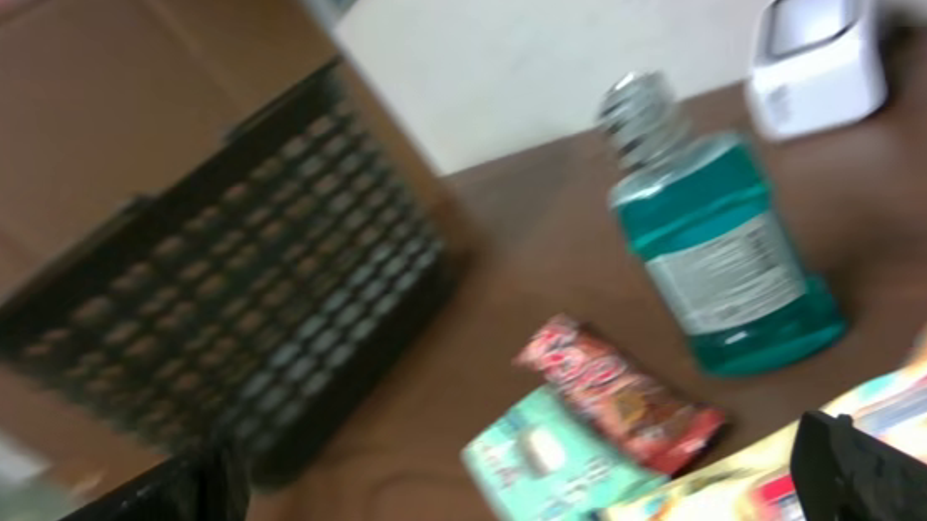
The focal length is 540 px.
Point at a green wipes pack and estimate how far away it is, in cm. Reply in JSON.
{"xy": [550, 473], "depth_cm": 28.9}
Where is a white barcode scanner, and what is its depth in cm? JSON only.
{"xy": [817, 79], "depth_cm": 41.6}
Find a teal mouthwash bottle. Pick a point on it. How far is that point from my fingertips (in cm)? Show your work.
Where the fingertips would meet: at (505, 470), depth ≈ 9.5 cm
Teal mouthwash bottle: at (754, 308), depth ≈ 27.4 cm
Ahead = object depth − fingertip depth = 27.4 − 9.5 = 17.9 cm
Right of the fingertips ≈ 12.6 cm
Down from the fingertips ≈ -1.6 cm
Distance = √(ahead² + right² + down²) = √(17.9² + 12.6² + (-1.6)²) = 21.9 cm
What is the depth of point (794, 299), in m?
0.272
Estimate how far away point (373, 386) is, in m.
0.571
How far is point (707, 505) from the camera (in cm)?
20.3
